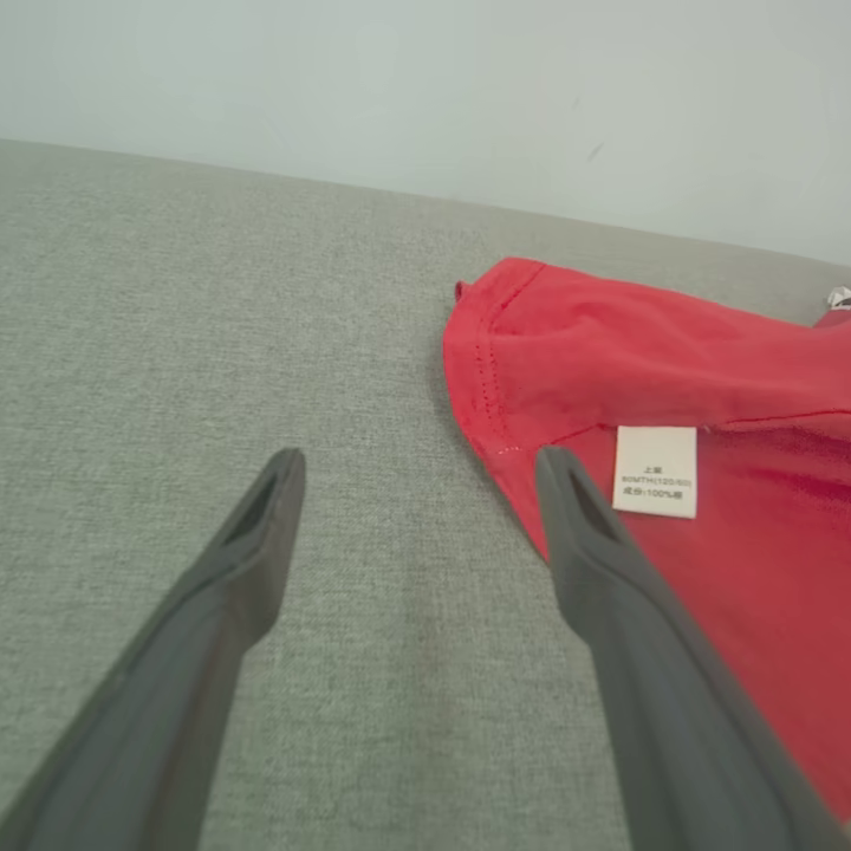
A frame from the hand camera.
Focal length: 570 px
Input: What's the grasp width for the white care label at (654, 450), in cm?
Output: Maybe 2.6 centimeters.
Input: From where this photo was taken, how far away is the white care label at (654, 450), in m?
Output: 0.187 meters.
